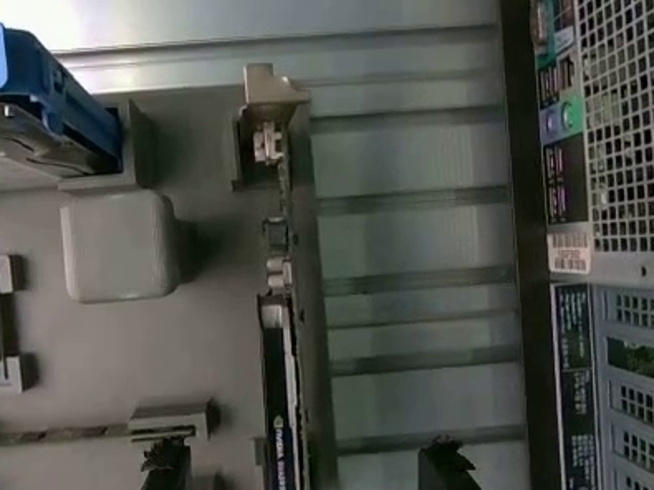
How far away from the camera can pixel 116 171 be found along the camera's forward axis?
0.27 m

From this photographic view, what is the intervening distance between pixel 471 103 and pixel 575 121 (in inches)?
2.28

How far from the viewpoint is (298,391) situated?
23.8cm

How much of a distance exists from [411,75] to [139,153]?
13.6 centimetres

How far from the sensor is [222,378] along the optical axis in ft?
1.01

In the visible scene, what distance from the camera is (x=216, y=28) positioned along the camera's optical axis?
315mm

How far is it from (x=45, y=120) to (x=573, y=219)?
0.22 m

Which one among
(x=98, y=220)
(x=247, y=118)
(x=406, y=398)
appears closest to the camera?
(x=98, y=220)

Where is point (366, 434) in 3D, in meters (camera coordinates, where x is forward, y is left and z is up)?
(0.322, -0.019, -0.094)

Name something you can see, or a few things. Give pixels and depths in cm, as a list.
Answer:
- gpu [290,360]: 23.6 cm
- holder [154,360]: 30.5 cm

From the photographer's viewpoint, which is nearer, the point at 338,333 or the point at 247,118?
the point at 247,118

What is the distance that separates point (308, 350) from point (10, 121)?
184 millimetres

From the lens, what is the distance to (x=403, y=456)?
0.32 meters

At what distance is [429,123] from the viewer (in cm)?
32.4

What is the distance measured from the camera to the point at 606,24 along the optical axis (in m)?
0.25

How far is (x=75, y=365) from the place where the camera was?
0.30m

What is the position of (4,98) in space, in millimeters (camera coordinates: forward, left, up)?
(159, 82, 37)

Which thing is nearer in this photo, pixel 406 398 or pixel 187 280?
pixel 187 280
